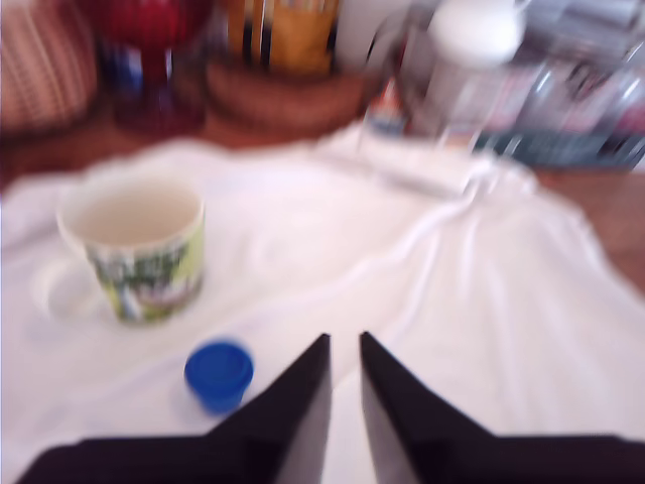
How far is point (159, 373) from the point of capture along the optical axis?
28.4 cm

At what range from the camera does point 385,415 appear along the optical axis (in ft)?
0.30

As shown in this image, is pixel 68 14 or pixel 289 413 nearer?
pixel 289 413

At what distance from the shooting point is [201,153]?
0.45 metres

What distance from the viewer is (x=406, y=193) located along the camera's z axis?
1.486ft

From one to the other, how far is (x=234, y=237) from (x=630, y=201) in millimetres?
436

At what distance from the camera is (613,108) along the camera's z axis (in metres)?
0.50

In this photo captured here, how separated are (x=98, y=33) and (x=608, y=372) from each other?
0.53m

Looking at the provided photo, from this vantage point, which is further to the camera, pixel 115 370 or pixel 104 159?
pixel 104 159

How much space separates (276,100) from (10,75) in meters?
0.26

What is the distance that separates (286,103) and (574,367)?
0.39m

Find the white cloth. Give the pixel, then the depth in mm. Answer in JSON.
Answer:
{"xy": [454, 301], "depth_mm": 360}

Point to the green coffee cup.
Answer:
[137,246]

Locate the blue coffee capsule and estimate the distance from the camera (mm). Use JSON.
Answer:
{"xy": [218, 375], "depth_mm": 252}

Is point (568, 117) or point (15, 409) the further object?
point (568, 117)

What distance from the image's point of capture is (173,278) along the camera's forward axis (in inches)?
11.55

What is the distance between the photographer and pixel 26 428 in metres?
0.25

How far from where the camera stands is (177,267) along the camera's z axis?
0.29 meters

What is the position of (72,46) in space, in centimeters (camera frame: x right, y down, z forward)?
(-24.9, -19.0, 44.9)

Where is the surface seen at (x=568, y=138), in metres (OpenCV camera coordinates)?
(0.276, -0.116, 0.521)
